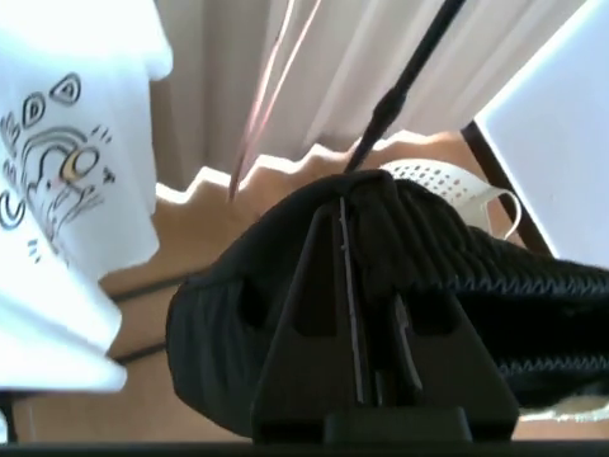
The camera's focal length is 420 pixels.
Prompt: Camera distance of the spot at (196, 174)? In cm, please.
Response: The camera is 130.0 cm from the spot at (196, 174).

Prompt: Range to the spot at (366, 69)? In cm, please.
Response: About 111.3 cm.

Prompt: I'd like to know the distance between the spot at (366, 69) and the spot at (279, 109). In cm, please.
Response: ~26.0 cm

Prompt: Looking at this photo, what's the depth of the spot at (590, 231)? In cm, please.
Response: 133.1 cm or so.

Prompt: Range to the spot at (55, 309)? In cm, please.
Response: Around 51.8 cm.

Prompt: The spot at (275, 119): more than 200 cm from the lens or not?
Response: No.

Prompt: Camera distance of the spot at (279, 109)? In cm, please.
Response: Its depth is about 116.6 cm.

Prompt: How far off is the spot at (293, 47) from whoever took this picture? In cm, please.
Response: The camera is 97.9 cm from the spot at (293, 47).

